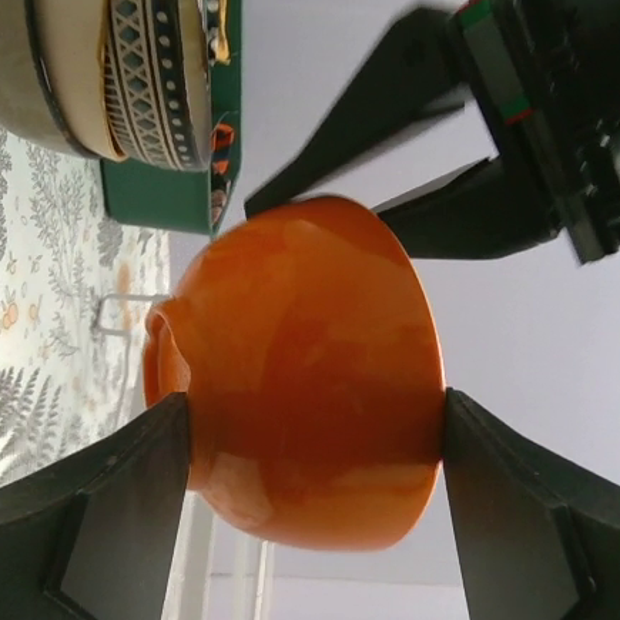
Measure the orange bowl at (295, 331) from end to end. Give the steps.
Physical span ~ 9.0 cm
Edge pixels: (294, 204), (294, 545)
Span in the image = 545 - 204 = 341 px
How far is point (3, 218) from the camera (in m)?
0.288
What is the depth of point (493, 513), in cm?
9.9
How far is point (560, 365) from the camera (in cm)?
76.0
